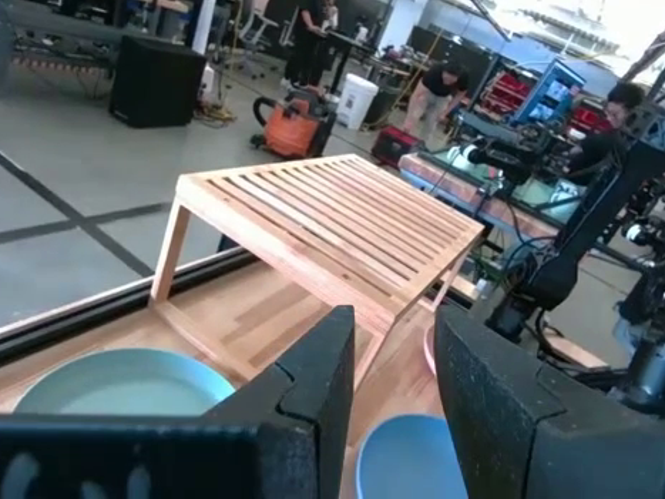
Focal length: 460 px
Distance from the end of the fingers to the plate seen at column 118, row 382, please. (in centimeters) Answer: 40.0 cm.
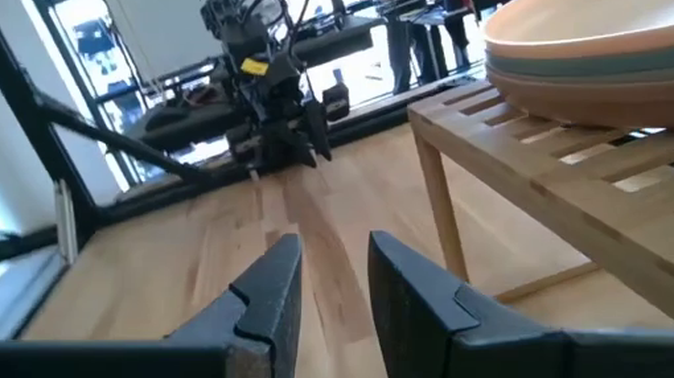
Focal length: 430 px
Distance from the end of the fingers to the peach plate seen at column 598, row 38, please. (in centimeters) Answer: 12.2 cm.
